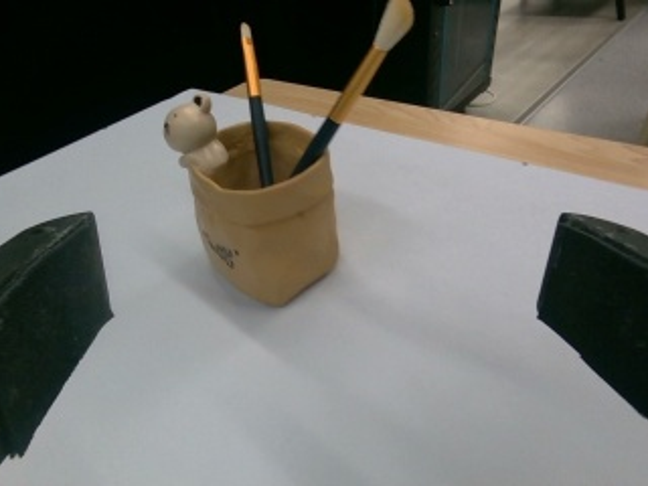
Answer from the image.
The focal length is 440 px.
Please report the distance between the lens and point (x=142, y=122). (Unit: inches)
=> 18.8 in
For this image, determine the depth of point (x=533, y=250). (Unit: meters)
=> 0.254 m
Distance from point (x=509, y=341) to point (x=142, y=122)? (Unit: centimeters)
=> 43.2 cm
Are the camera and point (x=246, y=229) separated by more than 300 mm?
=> no
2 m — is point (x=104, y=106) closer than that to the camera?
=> yes
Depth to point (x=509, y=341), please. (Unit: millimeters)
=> 207 mm
